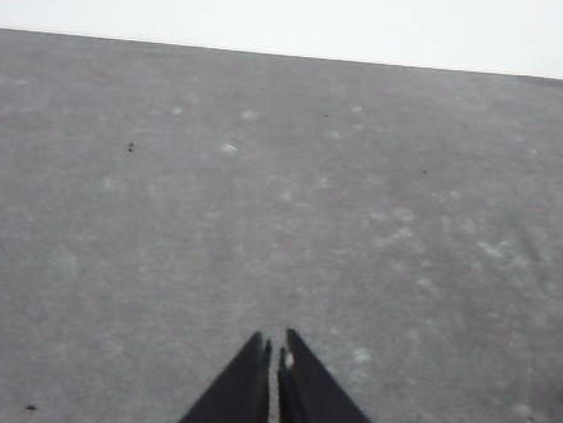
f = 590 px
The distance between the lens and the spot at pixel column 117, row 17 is 67 centimeters.
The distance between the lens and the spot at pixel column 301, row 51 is 71 centimeters.
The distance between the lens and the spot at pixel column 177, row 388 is 27 centimeters.
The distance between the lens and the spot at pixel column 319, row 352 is 29 centimeters.
